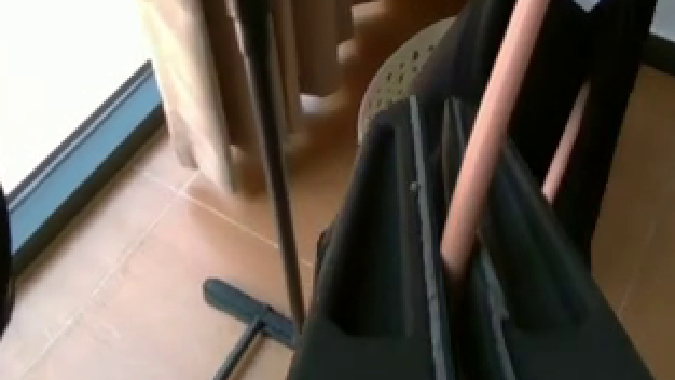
measured depth of the point at (132, 46) (meters):
1.48
measured depth of the point at (669, 357) (meters):
1.23
the point at (61, 39) camera depth (meters):
1.30
the point at (264, 3) camera depth (meters):
0.55
